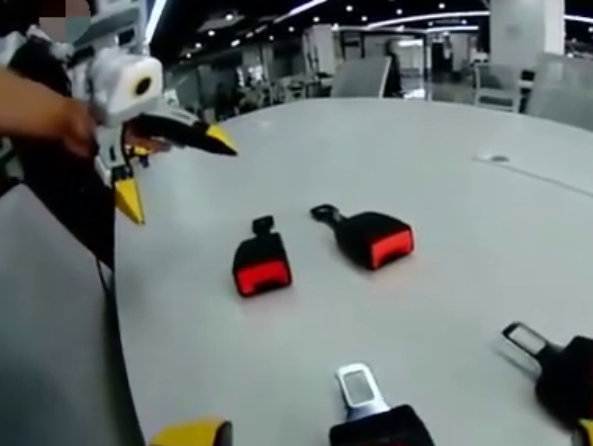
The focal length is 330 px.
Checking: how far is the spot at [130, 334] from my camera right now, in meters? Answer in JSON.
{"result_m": 0.282}
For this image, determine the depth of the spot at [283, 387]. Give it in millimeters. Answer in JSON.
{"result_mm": 193}
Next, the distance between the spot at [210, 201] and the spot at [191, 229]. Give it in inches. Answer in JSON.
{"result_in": 3.8}
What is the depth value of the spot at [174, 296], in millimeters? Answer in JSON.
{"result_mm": 319}
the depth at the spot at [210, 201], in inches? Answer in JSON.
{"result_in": 21.6}
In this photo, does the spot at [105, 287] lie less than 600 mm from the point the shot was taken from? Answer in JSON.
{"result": true}
